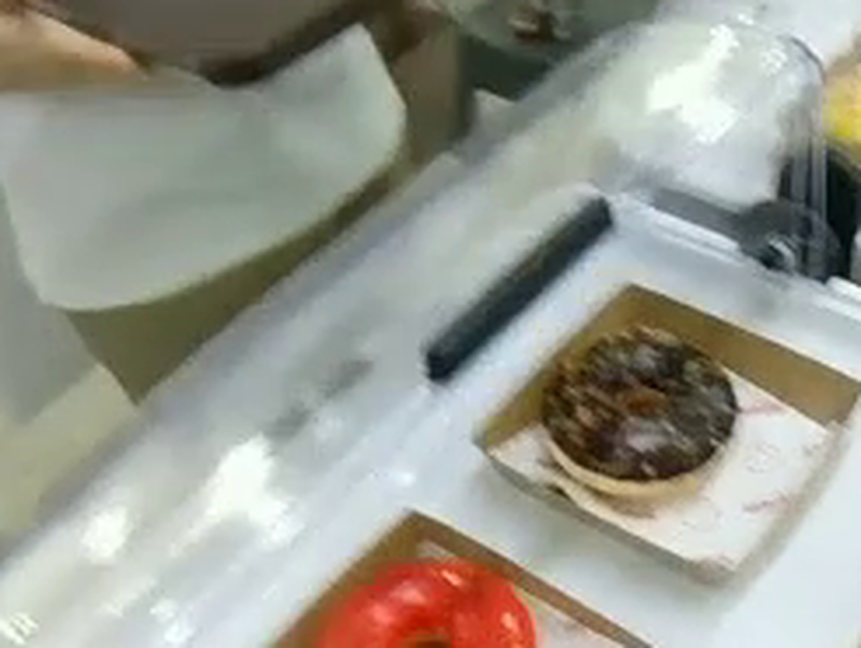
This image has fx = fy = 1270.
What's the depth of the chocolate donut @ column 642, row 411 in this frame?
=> 59.3 centimeters.
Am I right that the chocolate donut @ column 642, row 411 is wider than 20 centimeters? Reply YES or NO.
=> NO.
